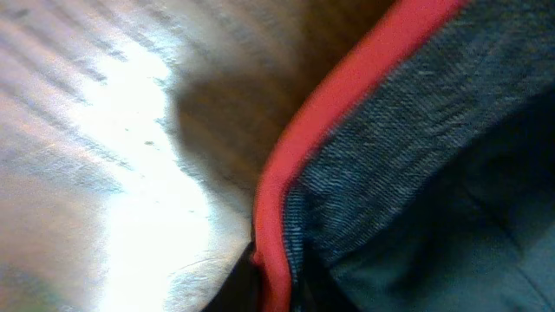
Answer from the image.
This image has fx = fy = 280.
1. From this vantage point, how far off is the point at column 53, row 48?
6.3 cm.
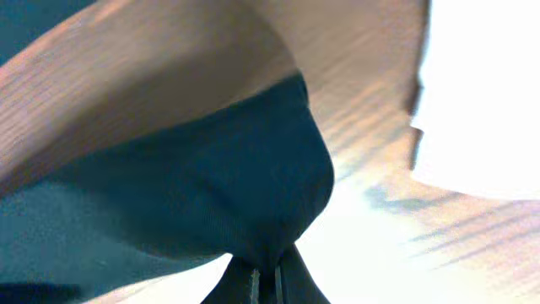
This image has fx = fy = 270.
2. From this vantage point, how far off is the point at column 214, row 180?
18.0 cm.
